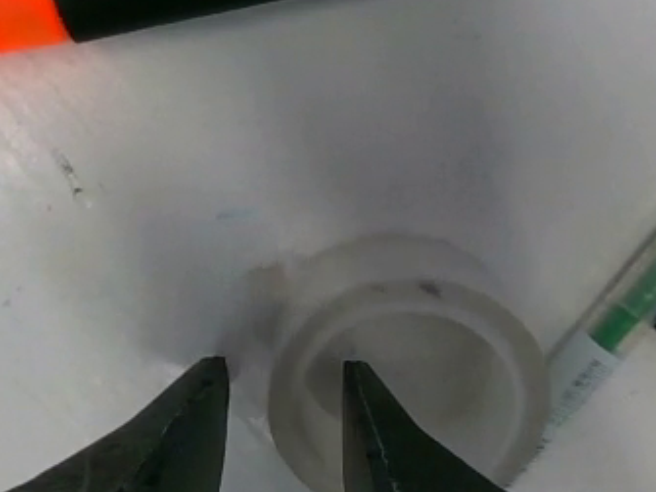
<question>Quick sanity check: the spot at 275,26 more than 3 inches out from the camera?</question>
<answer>yes</answer>
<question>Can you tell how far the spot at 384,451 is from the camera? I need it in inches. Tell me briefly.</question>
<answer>It's 3.8 inches away.</answer>
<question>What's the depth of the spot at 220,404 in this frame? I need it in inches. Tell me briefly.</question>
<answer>Close to 5.2 inches.</answer>
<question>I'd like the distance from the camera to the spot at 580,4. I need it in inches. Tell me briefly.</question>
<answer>Looks like 4.9 inches.</answer>
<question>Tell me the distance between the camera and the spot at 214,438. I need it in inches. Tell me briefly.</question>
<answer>Roughly 5.1 inches.</answer>
